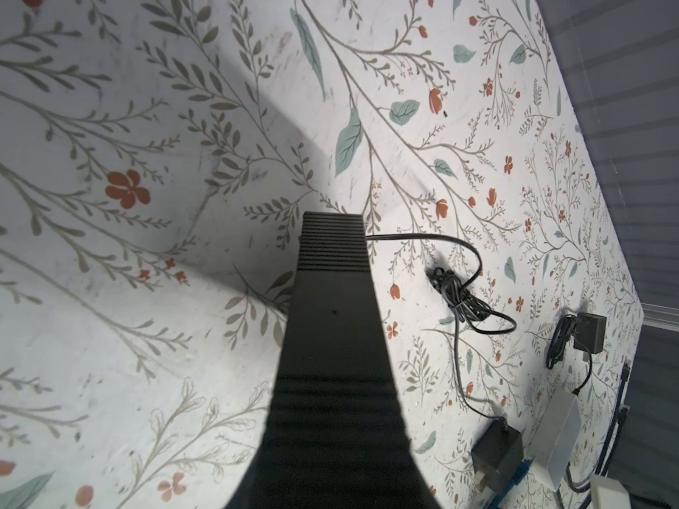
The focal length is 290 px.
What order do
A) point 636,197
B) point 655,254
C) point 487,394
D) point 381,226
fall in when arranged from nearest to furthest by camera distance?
point 381,226 → point 487,394 → point 636,197 → point 655,254

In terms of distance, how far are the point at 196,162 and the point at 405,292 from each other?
0.511 feet

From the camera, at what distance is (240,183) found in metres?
0.138

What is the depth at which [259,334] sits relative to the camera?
15.0cm

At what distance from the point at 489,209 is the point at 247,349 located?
0.240 metres

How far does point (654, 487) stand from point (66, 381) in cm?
101.8

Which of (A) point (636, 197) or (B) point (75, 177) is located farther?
(A) point (636, 197)

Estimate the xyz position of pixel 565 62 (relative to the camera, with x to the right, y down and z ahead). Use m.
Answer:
(0.281, -0.223, 0.366)

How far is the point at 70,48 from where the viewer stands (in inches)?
3.90

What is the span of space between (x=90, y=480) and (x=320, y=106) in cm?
19.2

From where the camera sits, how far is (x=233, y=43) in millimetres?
130

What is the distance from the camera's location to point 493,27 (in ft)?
0.812

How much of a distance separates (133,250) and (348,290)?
0.095 meters

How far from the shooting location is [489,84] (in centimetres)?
25.2

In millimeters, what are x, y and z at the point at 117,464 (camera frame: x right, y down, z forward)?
(-94, 83, 118)

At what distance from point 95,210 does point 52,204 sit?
12mm

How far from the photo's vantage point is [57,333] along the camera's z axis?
10.3 cm

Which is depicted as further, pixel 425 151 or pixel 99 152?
pixel 425 151

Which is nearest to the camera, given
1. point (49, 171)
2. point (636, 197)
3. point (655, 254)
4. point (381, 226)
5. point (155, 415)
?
point (49, 171)

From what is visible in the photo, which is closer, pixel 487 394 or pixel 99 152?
pixel 99 152

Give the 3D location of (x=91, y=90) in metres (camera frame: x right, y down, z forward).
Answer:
(-0.093, -0.057, 0.103)

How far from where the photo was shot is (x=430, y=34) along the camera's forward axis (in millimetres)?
204

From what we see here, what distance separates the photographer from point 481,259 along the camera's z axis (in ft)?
0.859
